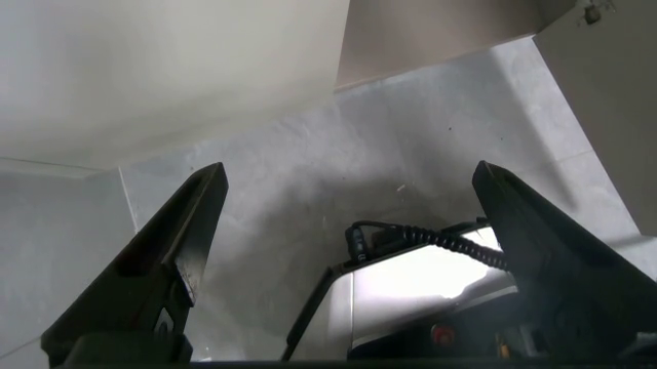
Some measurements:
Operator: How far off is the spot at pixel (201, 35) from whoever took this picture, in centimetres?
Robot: Roughly 23.9cm
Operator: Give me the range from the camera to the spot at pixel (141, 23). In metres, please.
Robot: Roughly 0.205m
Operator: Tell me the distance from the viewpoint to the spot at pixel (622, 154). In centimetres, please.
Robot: Roughly 52.8cm
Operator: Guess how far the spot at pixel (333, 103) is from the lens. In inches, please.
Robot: Roughly 25.9in
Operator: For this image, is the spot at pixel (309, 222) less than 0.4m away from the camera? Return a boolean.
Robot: False
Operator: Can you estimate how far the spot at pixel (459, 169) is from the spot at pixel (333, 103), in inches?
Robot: Roughly 11.4in
